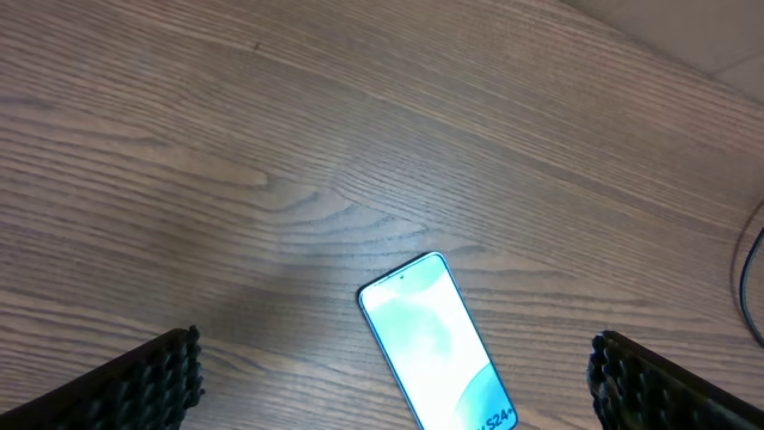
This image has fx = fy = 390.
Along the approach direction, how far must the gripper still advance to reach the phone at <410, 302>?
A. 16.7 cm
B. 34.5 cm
A.
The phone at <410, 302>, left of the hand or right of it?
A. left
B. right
B.
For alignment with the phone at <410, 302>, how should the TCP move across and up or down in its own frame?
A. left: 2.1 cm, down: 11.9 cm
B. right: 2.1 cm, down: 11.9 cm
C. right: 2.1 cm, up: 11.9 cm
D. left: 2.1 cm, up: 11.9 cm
B.
